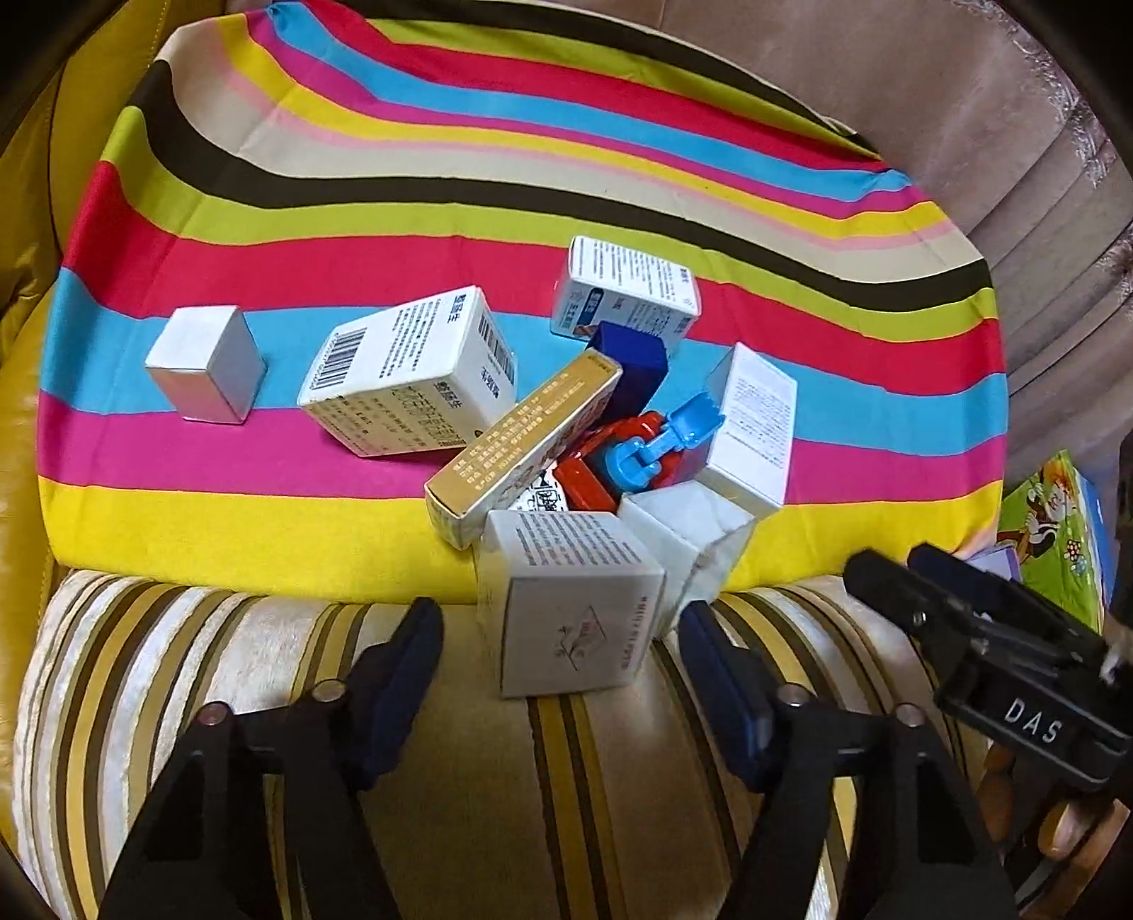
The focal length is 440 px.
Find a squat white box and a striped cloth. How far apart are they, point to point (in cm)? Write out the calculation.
Squat white box: pixel (568, 589), depth ≈ 9.8 cm
Striped cloth: pixel (312, 164), depth ≈ 22.8 cm
Offset across the image ≈ 33.7 cm
Depth offset = 22.8 - 9.8 = 13.0 cm
Distance = √(offset across the image² + depth offset²) = √(33.7² + 13.0²) = 36.1 cm
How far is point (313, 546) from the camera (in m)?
0.149
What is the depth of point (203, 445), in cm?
14.8
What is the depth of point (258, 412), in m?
0.161
